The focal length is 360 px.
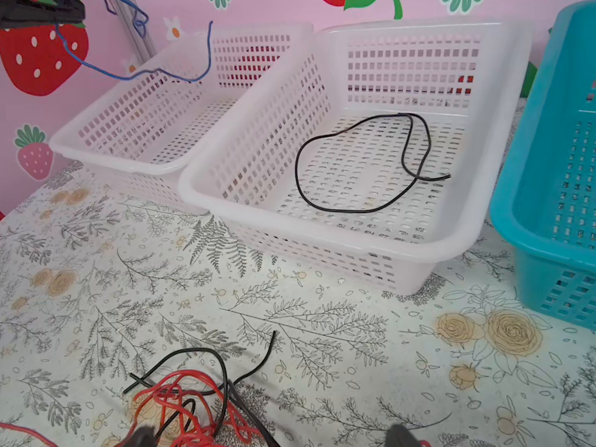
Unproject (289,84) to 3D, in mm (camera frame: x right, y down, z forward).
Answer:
(-13, -165, 471)

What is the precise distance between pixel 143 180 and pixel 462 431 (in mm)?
404

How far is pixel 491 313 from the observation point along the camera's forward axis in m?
0.309

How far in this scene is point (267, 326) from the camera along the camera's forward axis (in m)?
0.338

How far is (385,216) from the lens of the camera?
39.8 centimetres

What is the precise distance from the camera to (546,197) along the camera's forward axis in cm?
37.5

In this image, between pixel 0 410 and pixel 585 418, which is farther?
pixel 0 410

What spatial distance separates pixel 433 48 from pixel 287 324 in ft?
1.210

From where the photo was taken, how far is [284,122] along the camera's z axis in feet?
1.534

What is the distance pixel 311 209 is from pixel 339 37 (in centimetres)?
24.4

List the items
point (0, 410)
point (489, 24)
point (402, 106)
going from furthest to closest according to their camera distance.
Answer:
point (402, 106) → point (489, 24) → point (0, 410)

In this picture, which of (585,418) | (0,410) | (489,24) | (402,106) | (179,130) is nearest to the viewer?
(585,418)

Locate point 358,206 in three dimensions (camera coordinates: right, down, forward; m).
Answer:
(0.068, -0.018, 0.418)

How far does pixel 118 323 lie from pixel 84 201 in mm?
270

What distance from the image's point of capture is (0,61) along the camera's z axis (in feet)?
1.900

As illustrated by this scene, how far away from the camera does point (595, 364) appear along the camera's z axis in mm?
271

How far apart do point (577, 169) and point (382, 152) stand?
0.201 m

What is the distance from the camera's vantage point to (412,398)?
10.76 inches

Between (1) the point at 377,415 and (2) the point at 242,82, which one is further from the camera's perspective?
(2) the point at 242,82

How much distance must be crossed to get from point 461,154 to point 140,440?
1.468 ft

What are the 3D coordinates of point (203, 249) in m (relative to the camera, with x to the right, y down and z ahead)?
(-0.116, 0.031, 0.425)

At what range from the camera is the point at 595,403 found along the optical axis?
0.253m

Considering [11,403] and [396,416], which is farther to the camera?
[11,403]
